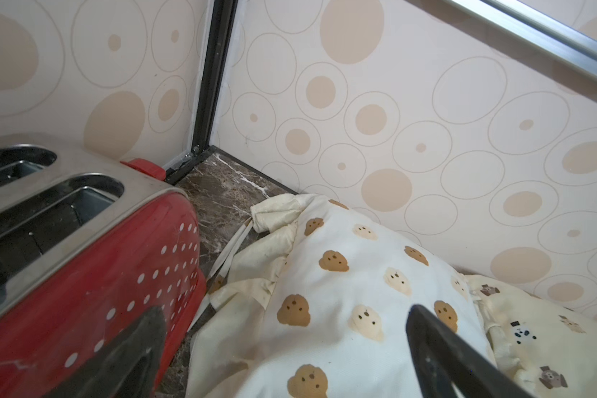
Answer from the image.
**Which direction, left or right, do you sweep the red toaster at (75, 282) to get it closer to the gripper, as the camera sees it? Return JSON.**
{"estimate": "right"}

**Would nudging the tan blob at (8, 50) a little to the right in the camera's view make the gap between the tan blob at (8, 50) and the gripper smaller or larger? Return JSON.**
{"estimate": "smaller"}

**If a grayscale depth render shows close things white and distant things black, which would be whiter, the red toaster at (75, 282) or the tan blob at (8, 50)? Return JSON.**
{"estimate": "the red toaster"}

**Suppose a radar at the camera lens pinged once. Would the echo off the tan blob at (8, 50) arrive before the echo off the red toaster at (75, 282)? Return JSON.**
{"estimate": "no"}

